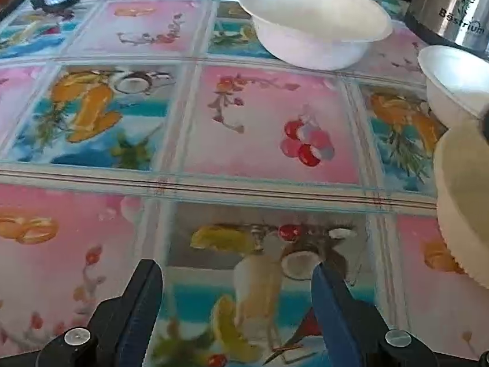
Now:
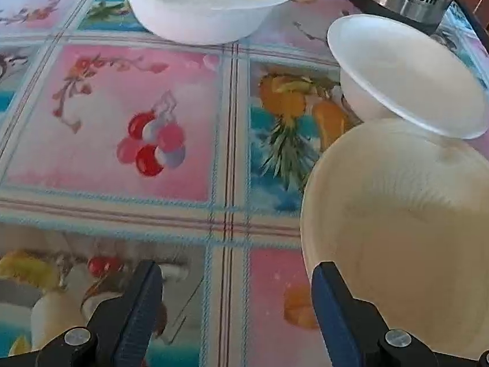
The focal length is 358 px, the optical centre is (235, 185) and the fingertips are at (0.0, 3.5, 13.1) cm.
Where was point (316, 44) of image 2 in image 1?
[401, 70]
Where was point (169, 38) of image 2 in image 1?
[295, 64]
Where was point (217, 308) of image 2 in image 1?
[381, 257]
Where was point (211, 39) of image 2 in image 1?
[330, 65]
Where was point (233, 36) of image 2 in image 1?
[346, 64]
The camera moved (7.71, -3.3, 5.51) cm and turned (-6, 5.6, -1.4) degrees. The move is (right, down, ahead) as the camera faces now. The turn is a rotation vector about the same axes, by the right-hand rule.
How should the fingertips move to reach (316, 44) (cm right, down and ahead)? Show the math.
Match in image 1: (401, 70)
Lens distortion: too large to triangulate
Estimated depth ≈ 28.2 cm
Right of the camera ≈ 6.9 cm
Down from the camera ≈ -12.0 cm
From the fingertips = (right, down, depth) - fingertips = (6.9, -12.0, 28.2) - (0.0, 3.5, 13.1) = (6.9, -15.5, 15.1) cm
Would closing now pinch that exact spot? no
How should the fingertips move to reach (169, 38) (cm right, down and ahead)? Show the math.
Match in image 1: (295, 64)
Lens distortion: too large to triangulate
Estimated depth ≈ 24.5 cm
Right of the camera ≈ -4.9 cm
Down from the camera ≈ -10.8 cm
From the fingertips = (right, down, depth) - fingertips = (-4.9, -10.8, 24.5) - (0.0, 3.5, 13.1) = (-4.9, -14.3, 11.4) cm
Would closing now pinch that exact spot? no
